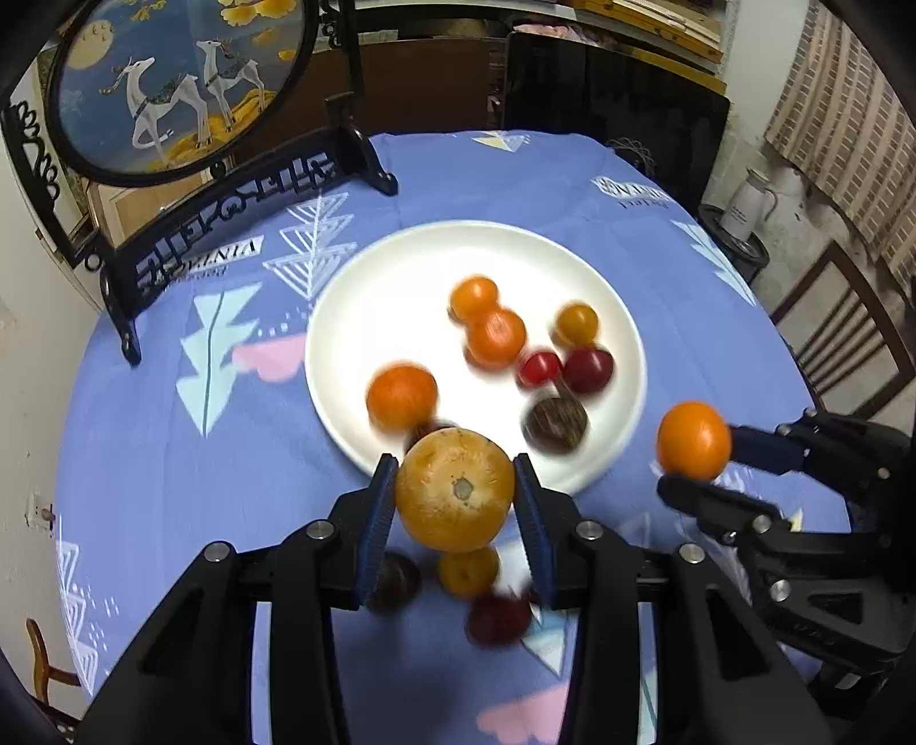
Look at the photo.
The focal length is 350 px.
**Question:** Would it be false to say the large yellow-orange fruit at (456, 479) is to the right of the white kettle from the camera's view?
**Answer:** yes

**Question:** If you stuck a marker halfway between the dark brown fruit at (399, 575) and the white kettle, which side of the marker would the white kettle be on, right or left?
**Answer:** right

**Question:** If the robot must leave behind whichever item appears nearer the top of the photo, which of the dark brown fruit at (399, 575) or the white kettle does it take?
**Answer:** the dark brown fruit

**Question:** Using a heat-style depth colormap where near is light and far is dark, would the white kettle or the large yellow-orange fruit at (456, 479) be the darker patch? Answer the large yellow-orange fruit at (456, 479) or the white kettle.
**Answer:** the white kettle

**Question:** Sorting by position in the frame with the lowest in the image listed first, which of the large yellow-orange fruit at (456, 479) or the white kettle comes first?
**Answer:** the large yellow-orange fruit

